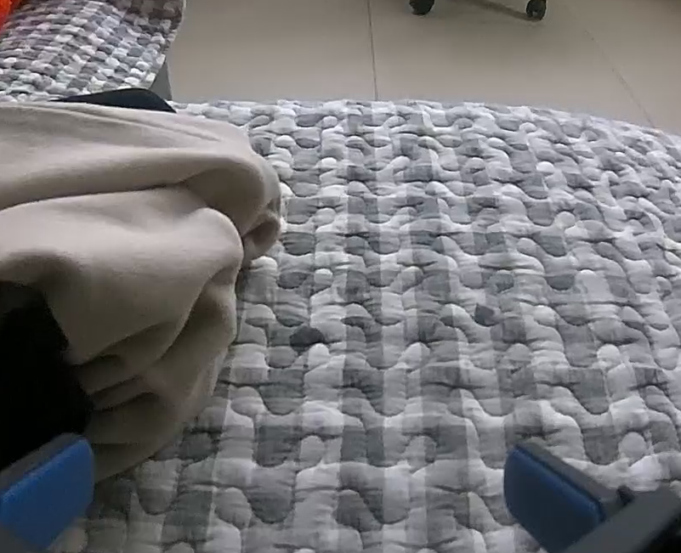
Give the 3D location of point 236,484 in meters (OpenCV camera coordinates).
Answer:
(-0.041, 0.083, 0.242)

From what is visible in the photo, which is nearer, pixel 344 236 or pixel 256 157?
pixel 256 157

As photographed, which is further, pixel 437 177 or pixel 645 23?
pixel 645 23

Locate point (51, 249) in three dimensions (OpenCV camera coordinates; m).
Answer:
(-0.093, -0.009, 0.190)

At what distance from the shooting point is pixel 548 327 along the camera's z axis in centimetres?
29.6

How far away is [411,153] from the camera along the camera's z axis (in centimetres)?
39.9

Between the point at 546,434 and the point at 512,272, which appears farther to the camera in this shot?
the point at 512,272

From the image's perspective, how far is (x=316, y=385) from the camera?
27.6cm

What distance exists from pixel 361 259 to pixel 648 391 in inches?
6.32

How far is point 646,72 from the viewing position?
4.685 ft

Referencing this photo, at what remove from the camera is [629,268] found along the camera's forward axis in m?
0.326

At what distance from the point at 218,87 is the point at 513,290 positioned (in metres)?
1.151

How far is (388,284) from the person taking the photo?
319mm

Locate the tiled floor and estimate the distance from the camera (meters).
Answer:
(592, 51), 1.488 meters

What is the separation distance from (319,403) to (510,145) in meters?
0.231

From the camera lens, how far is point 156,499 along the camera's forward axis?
0.237 metres

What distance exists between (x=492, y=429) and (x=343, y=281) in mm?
109

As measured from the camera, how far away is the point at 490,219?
351mm
